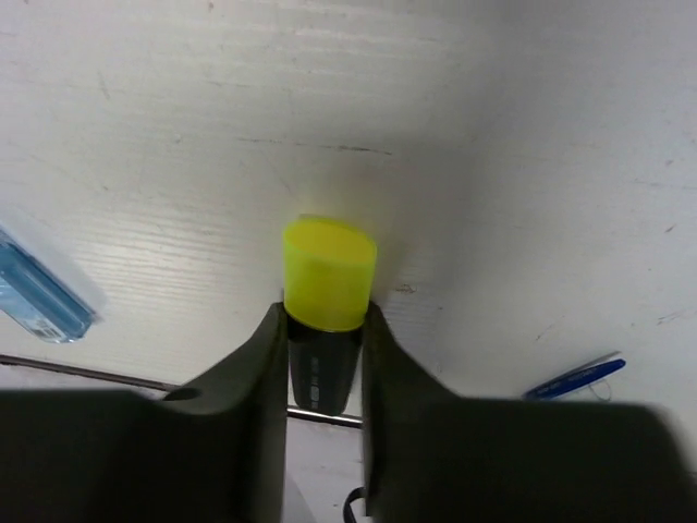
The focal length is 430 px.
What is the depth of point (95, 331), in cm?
19.6
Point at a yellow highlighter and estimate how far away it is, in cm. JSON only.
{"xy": [330, 256], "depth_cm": 11.6}
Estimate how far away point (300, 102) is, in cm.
9.5
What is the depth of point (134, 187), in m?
0.12
